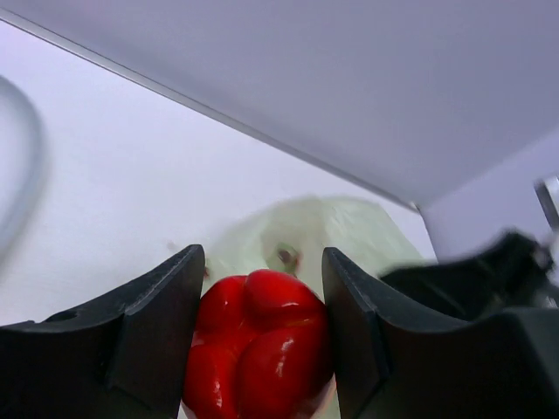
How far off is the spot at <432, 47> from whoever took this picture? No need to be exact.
Approximately 20 in.
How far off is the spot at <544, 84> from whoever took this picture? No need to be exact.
Approximately 22 in.
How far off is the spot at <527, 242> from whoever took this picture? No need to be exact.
Approximately 10 in.
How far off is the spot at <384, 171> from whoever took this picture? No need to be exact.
Approximately 29 in.
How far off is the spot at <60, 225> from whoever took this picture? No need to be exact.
Approximately 14 in.
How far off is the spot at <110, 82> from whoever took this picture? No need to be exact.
Approximately 19 in.
